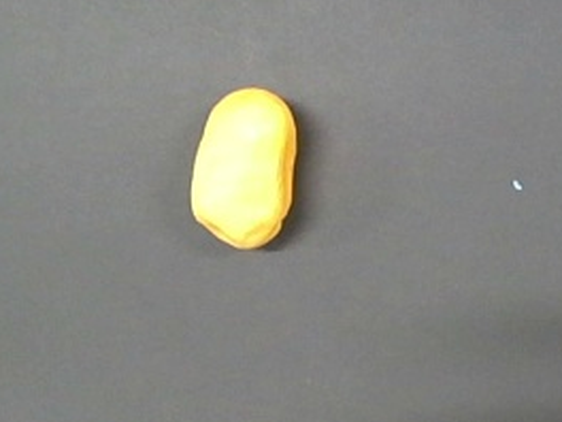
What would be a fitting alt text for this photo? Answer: A smooth yellow-orange object with a rounded, oblong shape lies on a plain grey surface.
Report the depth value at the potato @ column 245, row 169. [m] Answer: 0.484 meters.
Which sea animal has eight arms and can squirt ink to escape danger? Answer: The octopus has eight arms and can squirt ink to escape danger.
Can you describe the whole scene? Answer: A single oblong, yellow-orange object rests on a plain dark grey surface, left of the centre. A tiny pale speck lies off to the right, and the rest of the surface is empty.
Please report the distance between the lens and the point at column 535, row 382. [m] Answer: 0.511 meters.
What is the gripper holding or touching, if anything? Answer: Nothing that can be seen
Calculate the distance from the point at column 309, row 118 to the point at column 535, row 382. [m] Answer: 0.221 meters.
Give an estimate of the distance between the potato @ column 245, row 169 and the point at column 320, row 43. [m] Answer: 0.095 meters.
